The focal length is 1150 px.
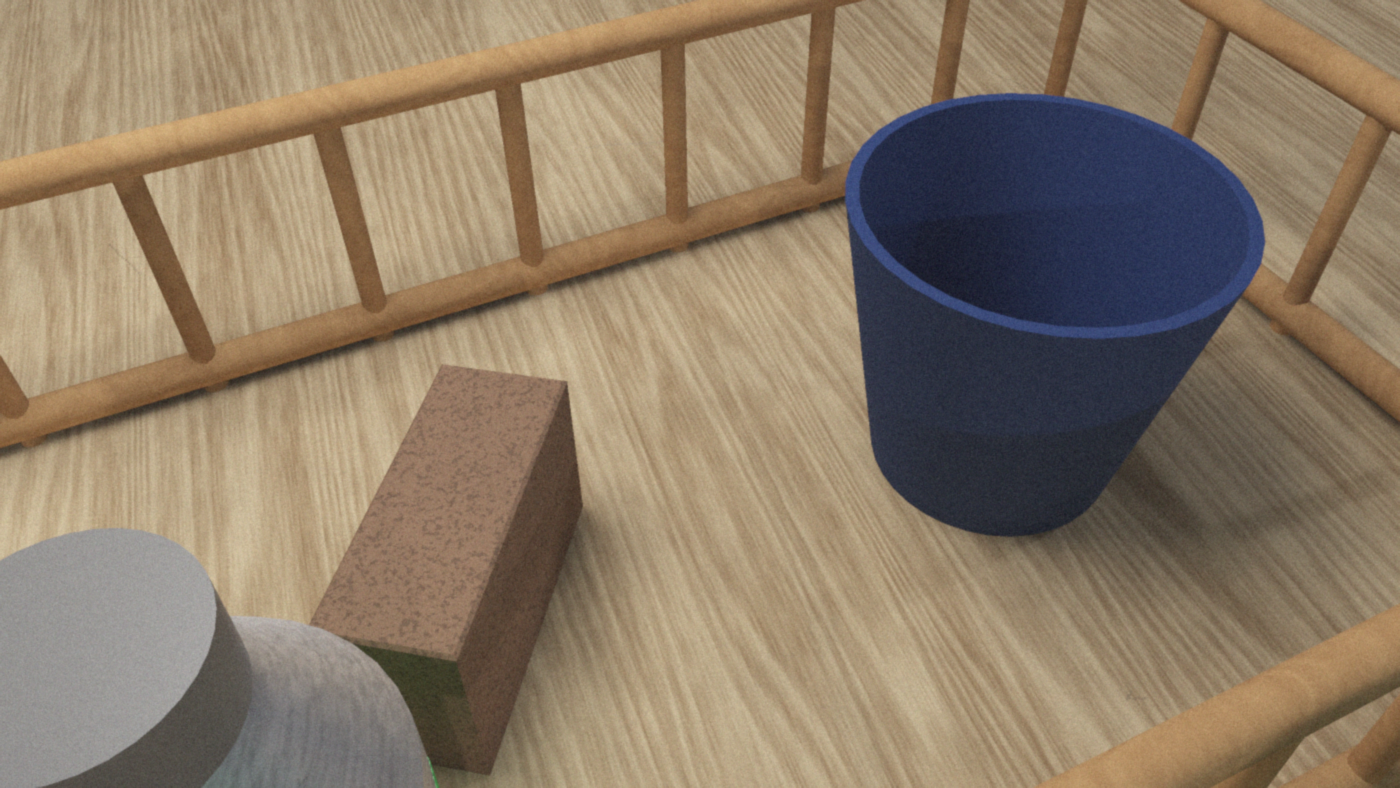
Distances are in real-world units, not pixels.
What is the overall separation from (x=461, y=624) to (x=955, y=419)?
0.111 meters

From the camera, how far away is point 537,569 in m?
0.249

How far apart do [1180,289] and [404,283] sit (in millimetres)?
215

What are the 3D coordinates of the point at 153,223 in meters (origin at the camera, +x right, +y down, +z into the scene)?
(-0.131, -0.041, 0.275)

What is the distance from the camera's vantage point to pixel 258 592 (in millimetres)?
268

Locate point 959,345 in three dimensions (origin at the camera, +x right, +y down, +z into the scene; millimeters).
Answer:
(51, -10, 227)

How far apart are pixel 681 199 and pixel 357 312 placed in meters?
0.099

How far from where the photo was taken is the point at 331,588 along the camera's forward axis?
0.701 ft

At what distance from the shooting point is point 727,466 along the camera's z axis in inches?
11.56

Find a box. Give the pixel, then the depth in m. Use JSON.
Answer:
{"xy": [463, 555], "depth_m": 0.219}

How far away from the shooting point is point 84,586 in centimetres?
11.9

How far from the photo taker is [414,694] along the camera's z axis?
0.707 feet

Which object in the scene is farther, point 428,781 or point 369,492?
point 369,492

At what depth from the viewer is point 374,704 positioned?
0.145 m

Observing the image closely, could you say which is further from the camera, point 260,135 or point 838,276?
point 838,276

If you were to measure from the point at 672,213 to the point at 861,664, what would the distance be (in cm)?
15.3

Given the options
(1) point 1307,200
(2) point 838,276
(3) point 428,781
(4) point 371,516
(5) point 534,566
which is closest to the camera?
(3) point 428,781

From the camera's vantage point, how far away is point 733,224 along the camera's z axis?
0.355 metres
